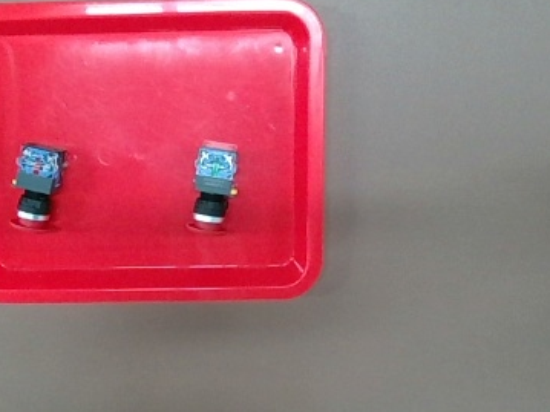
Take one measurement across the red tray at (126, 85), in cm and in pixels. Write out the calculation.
Physical size ~ 26.0 cm
Opposite edges: (127, 2), (135, 299)
Size in pixels = sqrt((135 - 127)**2 + (299 - 2)**2) = 297 px
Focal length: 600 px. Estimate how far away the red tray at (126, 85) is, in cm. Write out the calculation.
Distance = focal length * physical size / size in pixels = 600 * 26.0 / 297 = 52.5 cm
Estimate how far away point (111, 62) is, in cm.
52.7
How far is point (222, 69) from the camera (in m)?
0.528
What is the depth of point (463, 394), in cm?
60.3
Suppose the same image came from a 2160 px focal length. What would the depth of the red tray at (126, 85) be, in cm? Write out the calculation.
Distance = focal length * physical size / size in pixels = 2160 * 26.0 / 297 = 189.1 cm
